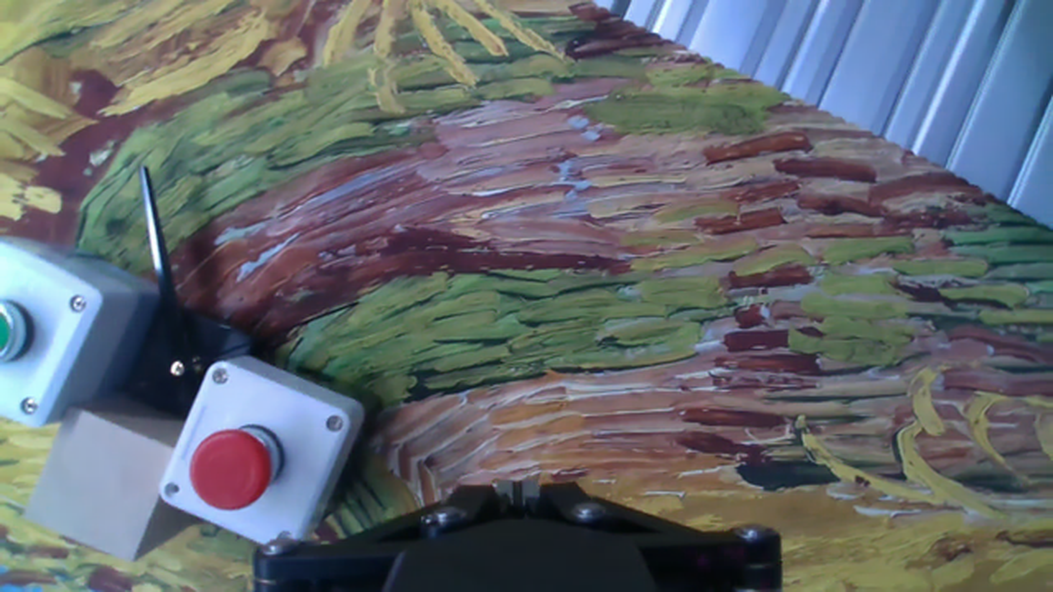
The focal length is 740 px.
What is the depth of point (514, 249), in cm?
41.7
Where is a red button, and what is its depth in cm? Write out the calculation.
Pixel: (232, 466)
Endpoints: (202, 498), (259, 441)
Apparent size = √((259 − 202)² + (498 − 441)²) = 81 px
True size ≈ 3.4 cm
Depth = focal length × true size ÷ apparent size = 740 × 3.4 ÷ 81 = 31.1 cm
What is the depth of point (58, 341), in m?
0.348
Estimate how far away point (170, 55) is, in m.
0.421
